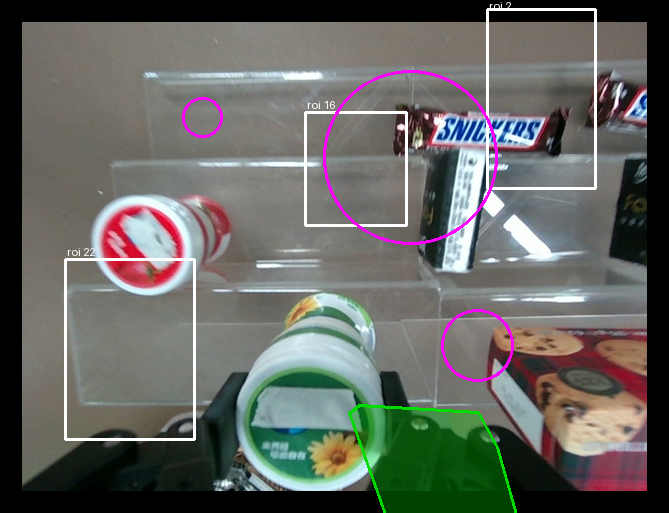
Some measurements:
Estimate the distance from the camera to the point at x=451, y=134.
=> 12.1 inches
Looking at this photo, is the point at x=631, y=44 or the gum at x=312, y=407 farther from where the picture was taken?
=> The point at x=631, y=44
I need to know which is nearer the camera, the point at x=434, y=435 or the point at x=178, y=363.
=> The point at x=434, y=435
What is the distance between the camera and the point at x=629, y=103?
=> 12.1 inches
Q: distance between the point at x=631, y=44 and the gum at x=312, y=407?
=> 16.6 inches
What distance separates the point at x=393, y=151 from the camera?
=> 14.0 inches
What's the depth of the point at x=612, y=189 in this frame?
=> 13.8 inches
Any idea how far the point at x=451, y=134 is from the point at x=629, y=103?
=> 5.9 inches
